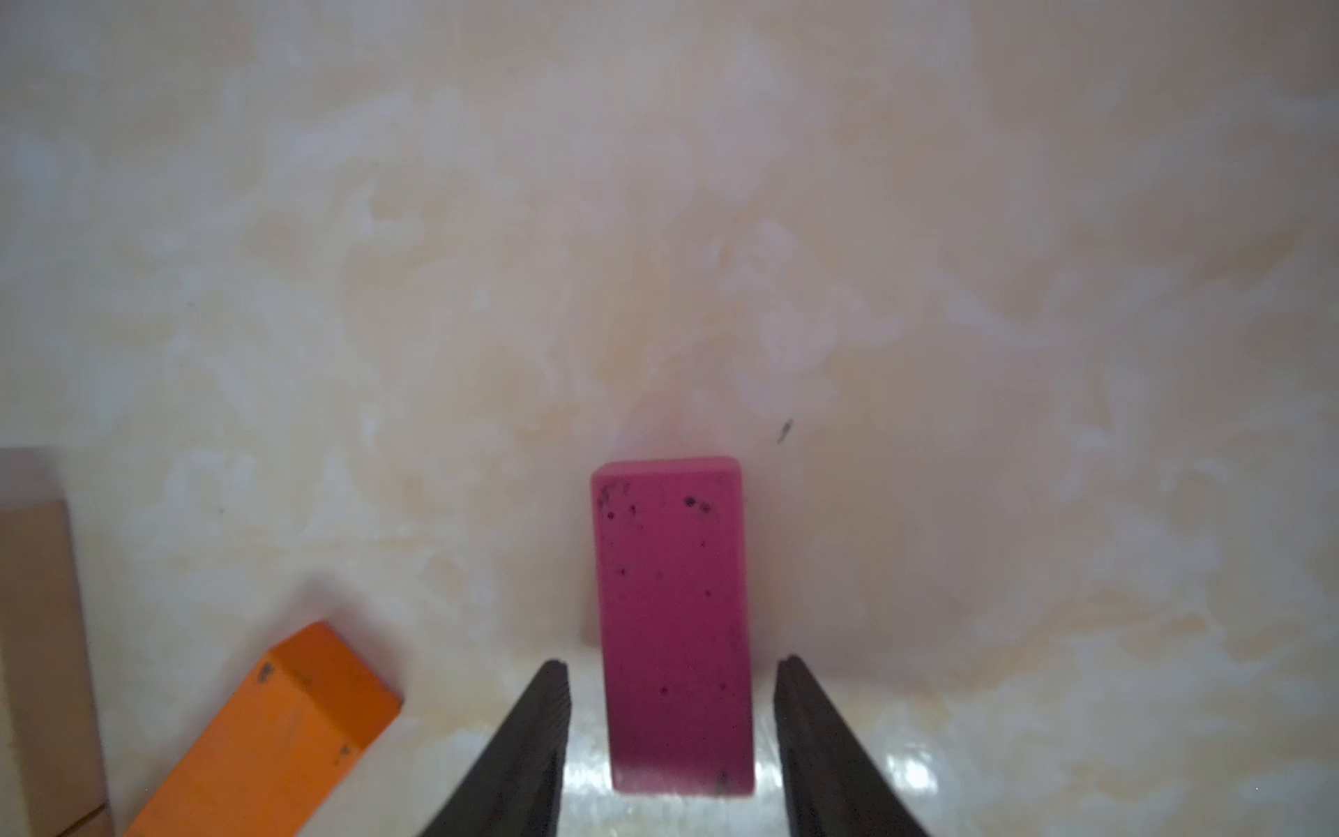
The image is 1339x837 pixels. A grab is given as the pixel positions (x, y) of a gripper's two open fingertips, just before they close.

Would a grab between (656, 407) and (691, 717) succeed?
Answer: No

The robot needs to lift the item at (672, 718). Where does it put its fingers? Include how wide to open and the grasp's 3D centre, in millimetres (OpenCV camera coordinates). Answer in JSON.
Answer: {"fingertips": [[558, 609], [799, 612]], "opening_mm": 52, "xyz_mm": [3, 38, 101]}

